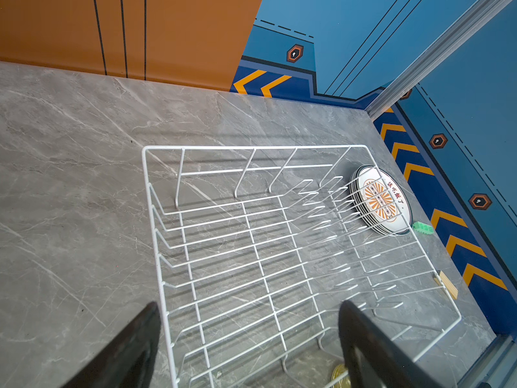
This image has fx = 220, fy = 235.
<question>What's the horizontal offset of the dish rack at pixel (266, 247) from the tool tip in this view?
[A] 3.2 cm left [B] 3.2 cm right</question>
<answer>B</answer>
<question>What is the remaining forward travel for the fingers to reach the dish rack?
[A] 25.3 cm [B] 11.6 cm [C] 120.1 cm [D] 55.1 cm</question>
<answer>A</answer>
